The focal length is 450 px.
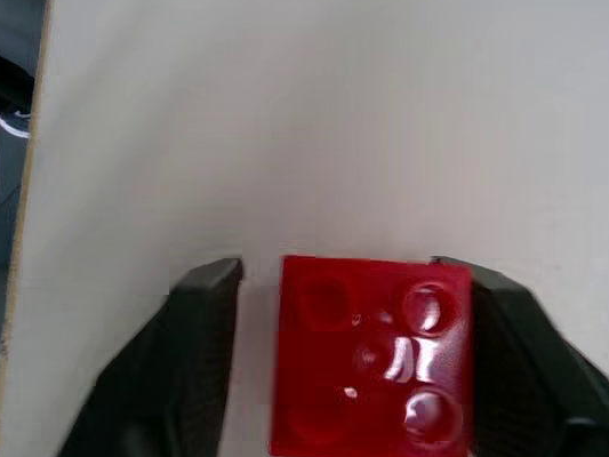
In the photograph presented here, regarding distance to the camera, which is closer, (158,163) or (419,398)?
(419,398)

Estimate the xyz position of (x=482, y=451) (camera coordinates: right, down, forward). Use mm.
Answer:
(31, 39, 76)

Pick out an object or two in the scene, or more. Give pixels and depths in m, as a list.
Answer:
- small red studded plastic brick (370, 360): 0.076 m

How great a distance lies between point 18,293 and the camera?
0.355 ft

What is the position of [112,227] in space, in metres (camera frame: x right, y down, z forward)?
(-0.049, 0.000, 0.114)

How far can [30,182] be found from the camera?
0.116 meters

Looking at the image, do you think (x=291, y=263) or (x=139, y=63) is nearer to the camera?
(x=291, y=263)

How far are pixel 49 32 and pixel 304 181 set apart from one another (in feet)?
0.275

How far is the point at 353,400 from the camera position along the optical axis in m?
0.075

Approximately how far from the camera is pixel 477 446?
3.09 inches

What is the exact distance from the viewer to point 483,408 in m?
0.075

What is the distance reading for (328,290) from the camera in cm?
8.0

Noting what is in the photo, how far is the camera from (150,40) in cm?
13.0

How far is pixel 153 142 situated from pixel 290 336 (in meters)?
0.072

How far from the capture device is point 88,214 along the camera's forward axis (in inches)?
4.51

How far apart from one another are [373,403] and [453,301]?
0.023 meters

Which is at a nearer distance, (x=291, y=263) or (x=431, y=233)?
(x=291, y=263)

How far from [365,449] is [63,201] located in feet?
0.306
